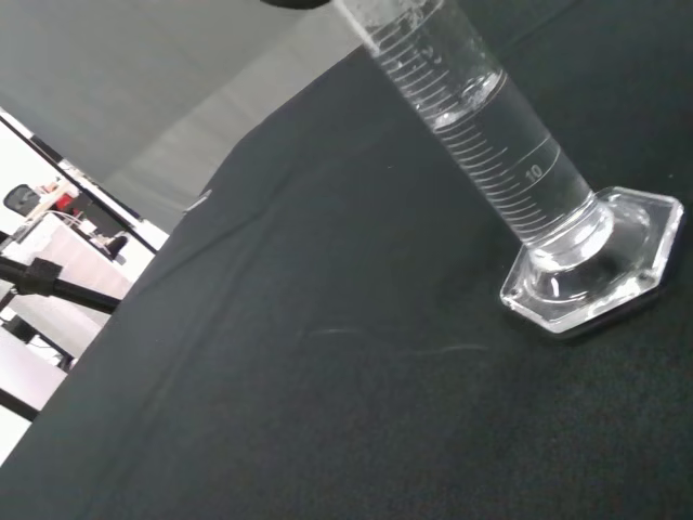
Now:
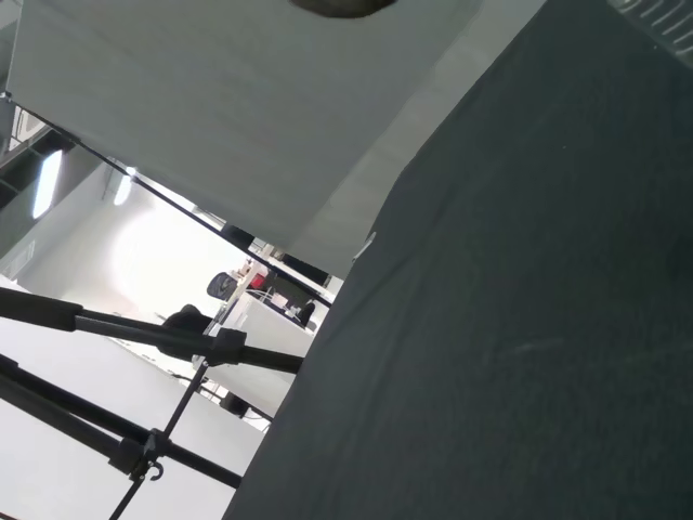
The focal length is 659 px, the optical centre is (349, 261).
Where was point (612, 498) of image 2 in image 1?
[370, 451]
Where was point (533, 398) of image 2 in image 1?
[329, 371]
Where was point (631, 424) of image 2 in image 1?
[392, 400]
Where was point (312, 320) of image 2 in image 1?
[122, 254]
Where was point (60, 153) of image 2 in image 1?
out of view
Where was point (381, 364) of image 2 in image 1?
[203, 322]
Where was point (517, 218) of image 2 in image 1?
[342, 217]
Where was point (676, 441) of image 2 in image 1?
[417, 416]
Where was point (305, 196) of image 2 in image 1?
[138, 129]
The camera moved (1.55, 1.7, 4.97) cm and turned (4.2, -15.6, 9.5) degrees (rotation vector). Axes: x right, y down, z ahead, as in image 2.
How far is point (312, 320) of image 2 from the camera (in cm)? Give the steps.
In image 1: (122, 254)
Lens distortion: small
Without the rotation = (122, 254) rotated by (-4.2, 15.6, -9.5) degrees = (314, 323)
Disparity in y = 323 - 320 = 3 px, too small to triangulate
Depth by eye ≈ 324.6 cm
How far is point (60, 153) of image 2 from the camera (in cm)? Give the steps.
In image 1: out of view, so can't triangulate
Depth by eye ≈ 588.6 cm
